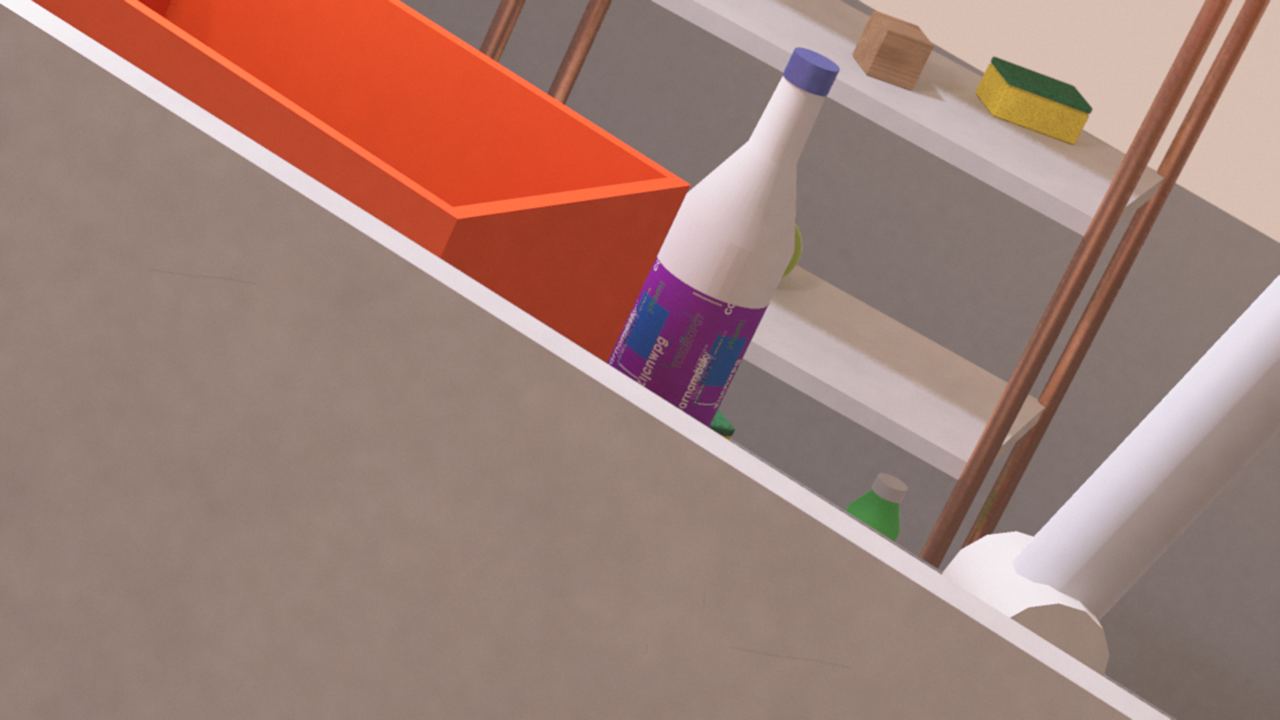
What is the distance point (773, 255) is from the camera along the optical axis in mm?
2217

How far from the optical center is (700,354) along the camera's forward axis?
2232mm

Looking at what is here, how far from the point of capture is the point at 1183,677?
14.282 feet

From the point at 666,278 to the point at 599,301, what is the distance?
0.100m

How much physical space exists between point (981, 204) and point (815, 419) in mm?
1297

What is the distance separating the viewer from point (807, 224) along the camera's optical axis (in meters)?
5.333

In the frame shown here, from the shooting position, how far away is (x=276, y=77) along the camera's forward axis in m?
2.275

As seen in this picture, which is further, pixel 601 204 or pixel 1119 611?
pixel 1119 611

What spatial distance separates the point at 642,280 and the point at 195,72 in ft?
1.041

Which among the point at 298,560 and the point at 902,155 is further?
the point at 902,155

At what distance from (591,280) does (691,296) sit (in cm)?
12.3

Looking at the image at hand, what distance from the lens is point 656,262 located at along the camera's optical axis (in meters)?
2.241

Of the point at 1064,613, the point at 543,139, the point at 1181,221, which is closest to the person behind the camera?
the point at 1064,613

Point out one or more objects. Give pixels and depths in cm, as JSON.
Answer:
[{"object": "bottle", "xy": [724, 255], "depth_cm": 220.9}]

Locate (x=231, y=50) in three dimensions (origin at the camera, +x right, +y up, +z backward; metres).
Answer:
(-0.254, 0.192, -2.289)

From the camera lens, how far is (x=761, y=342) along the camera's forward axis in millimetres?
3192

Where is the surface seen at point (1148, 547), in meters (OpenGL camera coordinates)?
(0.277, -0.102, -2.011)

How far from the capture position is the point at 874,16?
3180mm
